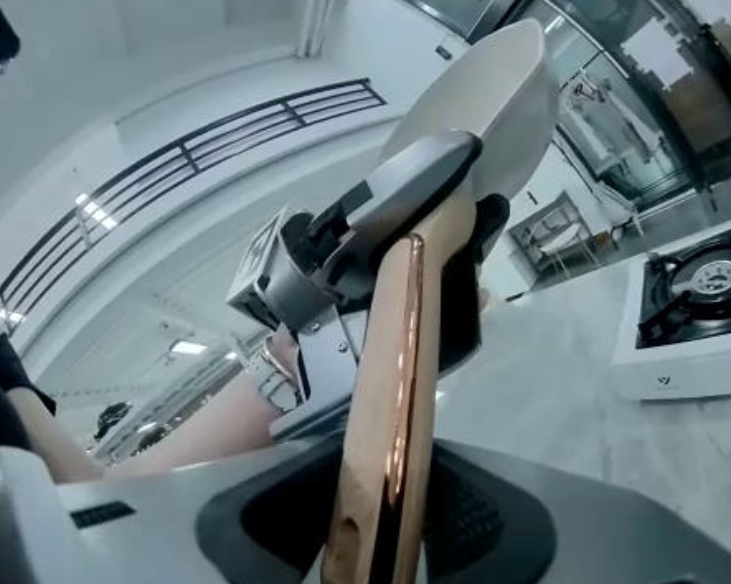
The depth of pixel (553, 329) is 1.5 ft.
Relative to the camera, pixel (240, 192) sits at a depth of 6.3 ft.
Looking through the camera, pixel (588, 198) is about 6.0 ft away.
